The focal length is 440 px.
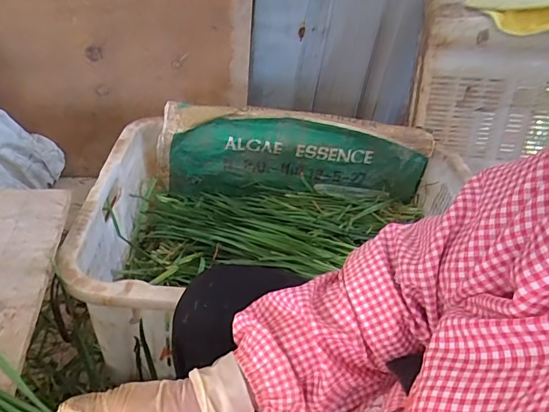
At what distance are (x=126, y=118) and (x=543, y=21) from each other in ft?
3.340

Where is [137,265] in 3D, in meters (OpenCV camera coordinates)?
(-0.246, 0.107, 0.783)

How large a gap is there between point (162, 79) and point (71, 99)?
10.07 inches

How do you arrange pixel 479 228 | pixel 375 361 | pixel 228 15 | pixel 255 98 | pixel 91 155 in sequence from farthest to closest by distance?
pixel 255 98
pixel 91 155
pixel 228 15
pixel 375 361
pixel 479 228

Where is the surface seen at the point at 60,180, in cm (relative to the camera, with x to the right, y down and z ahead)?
(-61.7, -7.4, 126.1)

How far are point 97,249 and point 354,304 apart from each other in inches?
17.59

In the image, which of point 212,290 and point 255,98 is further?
point 255,98

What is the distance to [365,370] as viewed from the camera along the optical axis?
0.357 m

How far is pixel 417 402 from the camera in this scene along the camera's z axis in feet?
0.764

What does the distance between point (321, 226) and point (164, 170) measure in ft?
1.133

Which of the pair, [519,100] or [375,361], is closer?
[375,361]

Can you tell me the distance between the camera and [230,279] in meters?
0.450

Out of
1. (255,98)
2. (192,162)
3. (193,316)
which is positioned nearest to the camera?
(193,316)

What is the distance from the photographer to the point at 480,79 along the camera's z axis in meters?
0.824

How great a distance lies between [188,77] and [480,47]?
29.44 inches

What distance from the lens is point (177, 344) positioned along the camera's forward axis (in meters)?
0.436

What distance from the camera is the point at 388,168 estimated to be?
91.3cm

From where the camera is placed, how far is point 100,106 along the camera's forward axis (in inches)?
47.81

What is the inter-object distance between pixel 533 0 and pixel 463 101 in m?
0.195

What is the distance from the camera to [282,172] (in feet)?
3.116

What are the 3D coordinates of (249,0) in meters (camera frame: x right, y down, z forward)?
(-0.062, -0.508, 1.081)

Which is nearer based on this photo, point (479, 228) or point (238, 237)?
point (479, 228)

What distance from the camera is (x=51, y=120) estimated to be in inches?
47.47
